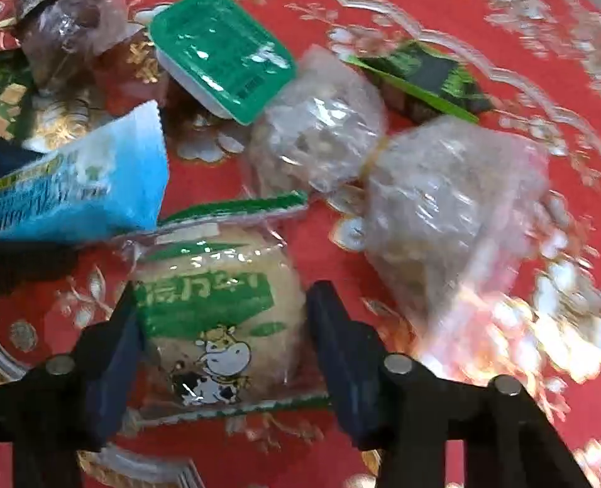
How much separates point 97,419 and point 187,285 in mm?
44

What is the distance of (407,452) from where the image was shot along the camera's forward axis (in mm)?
57

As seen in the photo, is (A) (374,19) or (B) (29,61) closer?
(B) (29,61)

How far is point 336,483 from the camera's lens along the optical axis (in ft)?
0.37

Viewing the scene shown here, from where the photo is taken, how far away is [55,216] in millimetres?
99

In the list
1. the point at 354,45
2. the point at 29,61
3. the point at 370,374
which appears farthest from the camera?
the point at 354,45

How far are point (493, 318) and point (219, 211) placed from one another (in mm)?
116

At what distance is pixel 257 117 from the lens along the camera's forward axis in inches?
5.13

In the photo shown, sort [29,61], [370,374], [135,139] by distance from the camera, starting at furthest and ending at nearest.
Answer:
[29,61] → [135,139] → [370,374]

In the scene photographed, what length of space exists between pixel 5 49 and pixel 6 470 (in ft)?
0.60

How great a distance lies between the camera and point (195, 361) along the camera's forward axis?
9.5 cm

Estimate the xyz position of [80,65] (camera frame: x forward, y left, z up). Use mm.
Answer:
(131, 91, 74)

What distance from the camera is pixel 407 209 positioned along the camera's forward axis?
0.12 metres

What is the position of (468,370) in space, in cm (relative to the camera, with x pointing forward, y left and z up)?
(13.4, -6.6, -4.9)

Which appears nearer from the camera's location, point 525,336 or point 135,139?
point 135,139

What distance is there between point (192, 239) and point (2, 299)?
8.1 centimetres

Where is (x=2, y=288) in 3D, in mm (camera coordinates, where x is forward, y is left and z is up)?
(90, 86, -17)

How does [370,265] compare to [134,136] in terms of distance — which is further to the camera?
[370,265]

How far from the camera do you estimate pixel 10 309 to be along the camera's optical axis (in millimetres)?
111

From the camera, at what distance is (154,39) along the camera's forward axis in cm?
10.9

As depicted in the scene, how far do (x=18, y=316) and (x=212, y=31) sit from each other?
0.13 metres

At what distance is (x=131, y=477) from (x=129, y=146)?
108mm

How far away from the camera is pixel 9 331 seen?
0.354 ft
